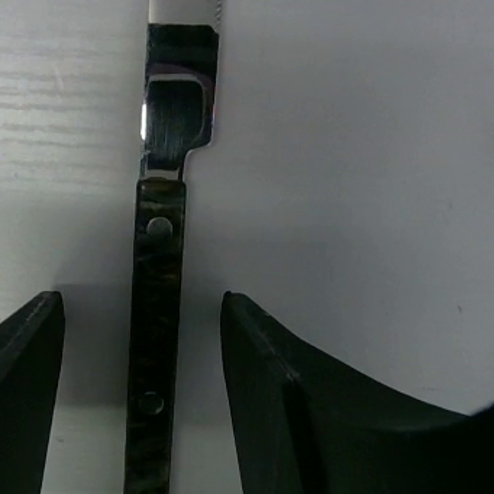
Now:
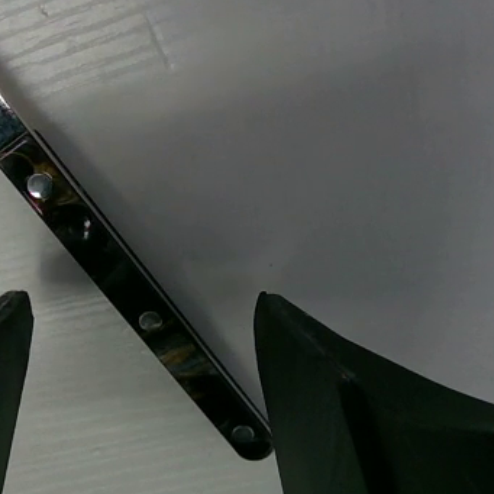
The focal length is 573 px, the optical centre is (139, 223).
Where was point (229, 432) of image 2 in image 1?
moved
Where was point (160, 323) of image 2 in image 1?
moved
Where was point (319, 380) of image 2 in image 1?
on the gripper
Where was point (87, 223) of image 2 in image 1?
moved
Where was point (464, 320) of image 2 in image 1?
out of view
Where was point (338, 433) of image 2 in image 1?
on the gripper
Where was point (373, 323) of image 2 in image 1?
out of view
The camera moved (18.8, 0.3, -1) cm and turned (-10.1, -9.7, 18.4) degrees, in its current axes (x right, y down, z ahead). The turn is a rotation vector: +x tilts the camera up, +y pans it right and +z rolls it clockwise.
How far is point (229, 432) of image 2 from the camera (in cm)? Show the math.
Same point in image 1: it moved, so can't triangulate
Estimated depth ≈ 16.4 cm
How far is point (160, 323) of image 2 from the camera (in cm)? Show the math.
Same point in image 1: it moved, so can't triangulate
Estimated depth ≈ 15.2 cm
